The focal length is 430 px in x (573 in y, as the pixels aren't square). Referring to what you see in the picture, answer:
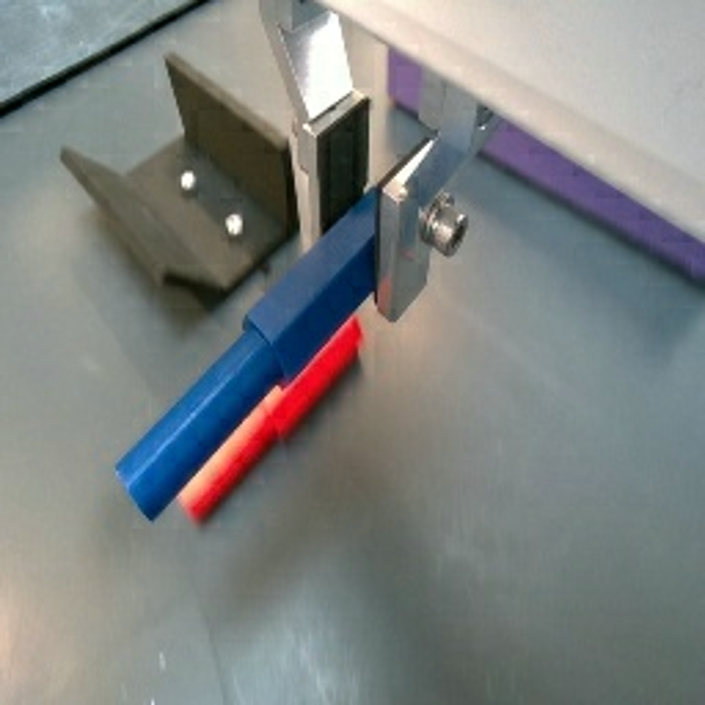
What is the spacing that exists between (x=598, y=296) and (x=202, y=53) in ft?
1.162

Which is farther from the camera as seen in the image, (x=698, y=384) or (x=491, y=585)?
(x=698, y=384)

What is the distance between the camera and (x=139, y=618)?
17.0 centimetres

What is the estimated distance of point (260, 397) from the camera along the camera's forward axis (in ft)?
0.448

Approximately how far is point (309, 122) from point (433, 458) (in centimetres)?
12.0

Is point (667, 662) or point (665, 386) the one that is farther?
point (665, 386)

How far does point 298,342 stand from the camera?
0.135 meters

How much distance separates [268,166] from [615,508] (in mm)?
214

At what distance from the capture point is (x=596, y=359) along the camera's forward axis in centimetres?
21.4

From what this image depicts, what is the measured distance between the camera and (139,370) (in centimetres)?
22.6

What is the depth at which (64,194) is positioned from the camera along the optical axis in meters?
0.300

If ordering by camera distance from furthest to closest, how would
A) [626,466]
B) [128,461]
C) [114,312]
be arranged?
[114,312] → [626,466] → [128,461]

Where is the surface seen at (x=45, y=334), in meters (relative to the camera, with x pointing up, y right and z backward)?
(0.007, -0.170, -0.241)

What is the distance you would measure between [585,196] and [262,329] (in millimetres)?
215

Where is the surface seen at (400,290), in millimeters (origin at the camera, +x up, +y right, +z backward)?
(15, 18, -141)

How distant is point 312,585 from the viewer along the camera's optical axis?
0.565 ft

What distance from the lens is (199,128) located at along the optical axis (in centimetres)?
28.7

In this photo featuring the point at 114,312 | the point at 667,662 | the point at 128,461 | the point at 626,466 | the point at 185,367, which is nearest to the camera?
the point at 128,461

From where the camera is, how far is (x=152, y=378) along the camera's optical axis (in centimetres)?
22.3

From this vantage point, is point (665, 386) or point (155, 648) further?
point (665, 386)

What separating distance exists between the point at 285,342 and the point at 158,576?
4.08 inches

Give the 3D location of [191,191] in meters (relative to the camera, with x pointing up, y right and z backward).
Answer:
(0.079, -0.100, -0.280)

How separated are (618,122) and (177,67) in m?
0.283
